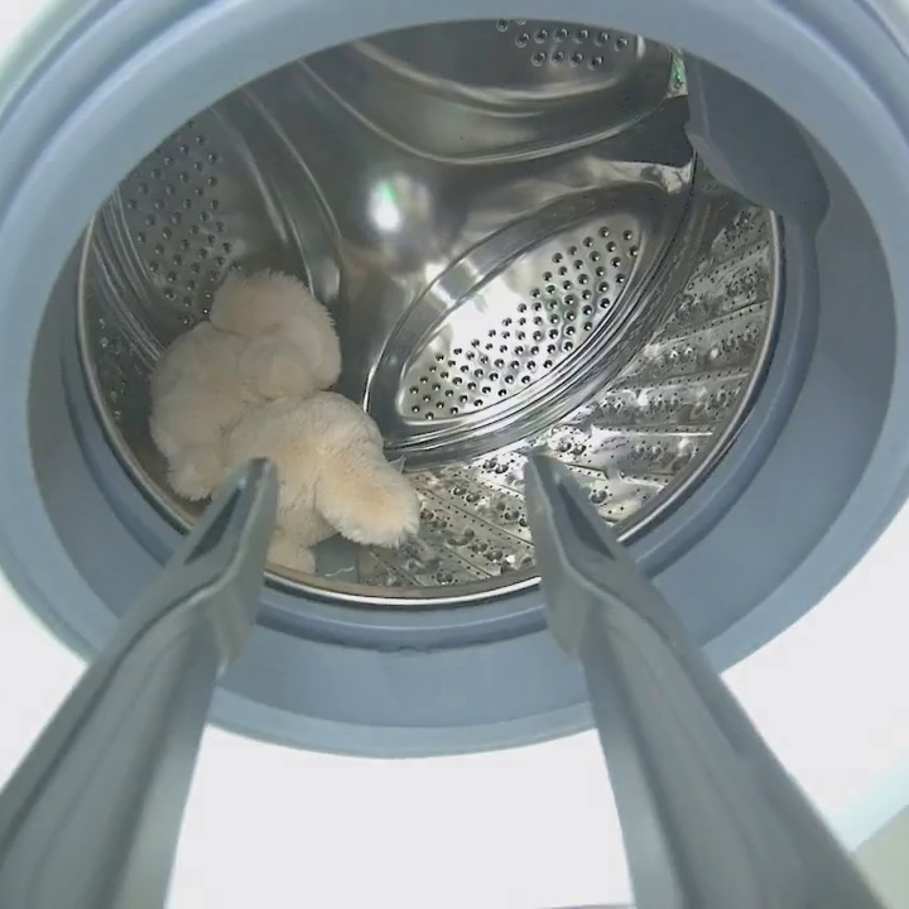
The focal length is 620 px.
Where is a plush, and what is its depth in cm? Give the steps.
Location: (243, 405)
Endpoints: (209, 315), (319, 542)
Apparent size = sqrt((319 - 209)^2 + (542 - 315)^2) = 252 px
True size ≈ 20.0 cm
Distance from the camera = focal length * true size / apparent size = 620 * 20.0 / 252 = 49.2 cm
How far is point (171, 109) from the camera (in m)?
0.142
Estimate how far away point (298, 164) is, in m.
0.486
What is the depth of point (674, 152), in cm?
52.3
